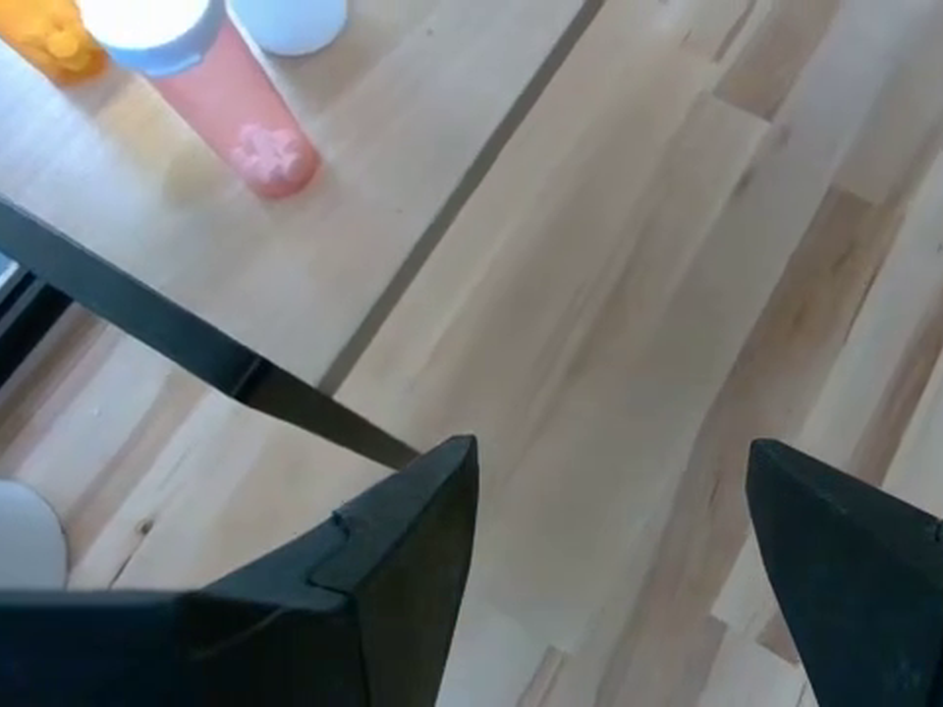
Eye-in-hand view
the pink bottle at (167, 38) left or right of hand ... left
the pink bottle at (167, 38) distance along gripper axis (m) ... 0.04
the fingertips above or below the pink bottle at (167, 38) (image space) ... below
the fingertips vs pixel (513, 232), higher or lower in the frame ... lower
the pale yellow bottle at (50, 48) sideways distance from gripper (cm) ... left 17
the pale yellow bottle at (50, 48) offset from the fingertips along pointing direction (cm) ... 11
